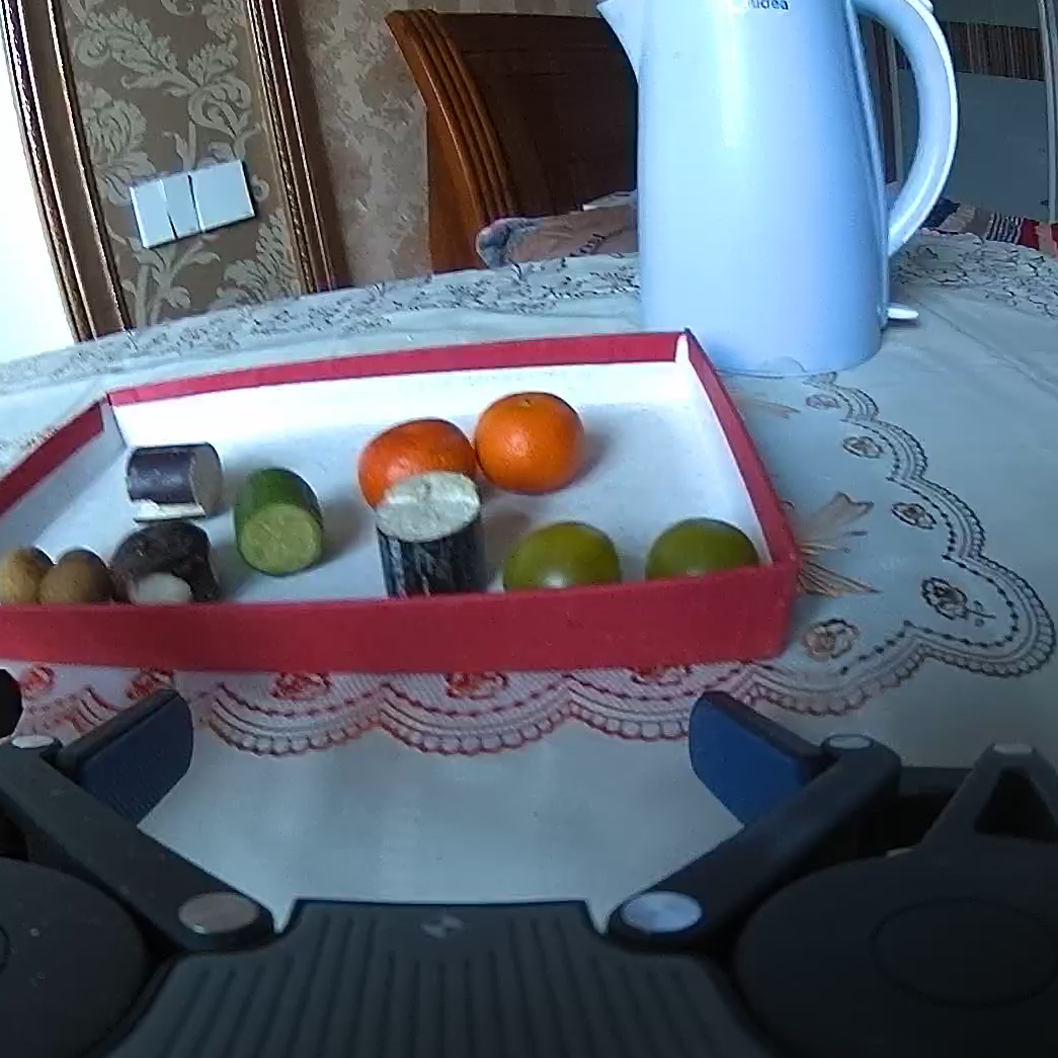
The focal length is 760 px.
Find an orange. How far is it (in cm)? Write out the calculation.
Pixel: (526, 435)
Endpoints: (475, 442), (582, 442)
Size in the image = 582 − 475 = 107 px
Actual size ≈ 4.0 cm
Distance from the camera = focal length × actual size / size in the image = 760 × 4.0 / 107 = 28.4 cm
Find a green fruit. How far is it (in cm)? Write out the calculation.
Pixel: (566, 554)
Endpoints: (506, 560), (616, 549)
Size in the image = √((616 − 506)² + (560 − 549)²) = 111 px
Actual size ≈ 3.2 cm
Distance from the camera = focal length × actual size / size in the image = 760 × 3.2 / 111 = 21.9 cm
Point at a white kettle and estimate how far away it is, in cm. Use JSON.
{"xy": [768, 239], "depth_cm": 34.6}
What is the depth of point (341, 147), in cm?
113.7
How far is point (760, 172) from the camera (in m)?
0.33
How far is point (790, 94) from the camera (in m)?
0.31
